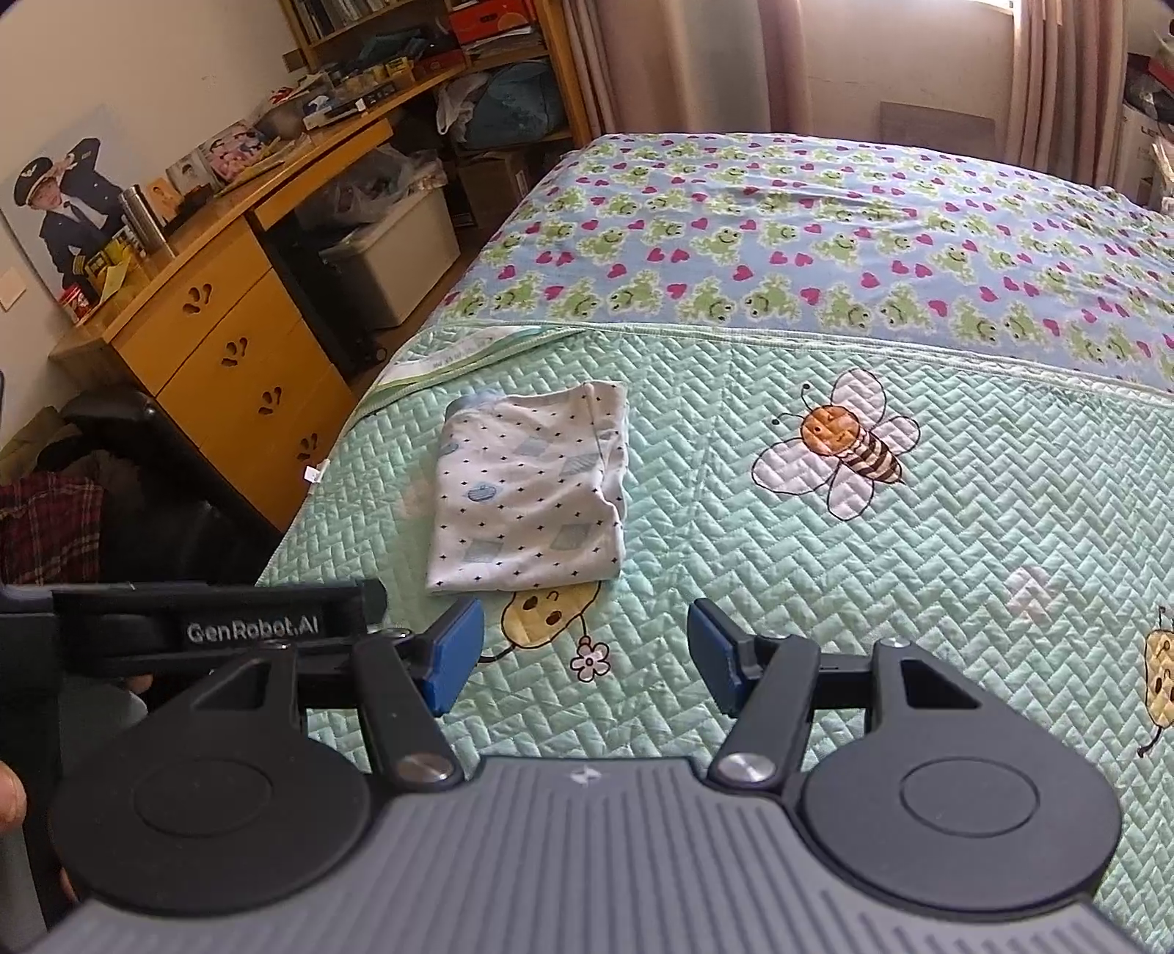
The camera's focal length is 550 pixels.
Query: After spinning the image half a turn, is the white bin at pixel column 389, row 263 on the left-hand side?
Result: No.
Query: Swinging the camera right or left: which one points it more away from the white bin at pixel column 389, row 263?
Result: Right.
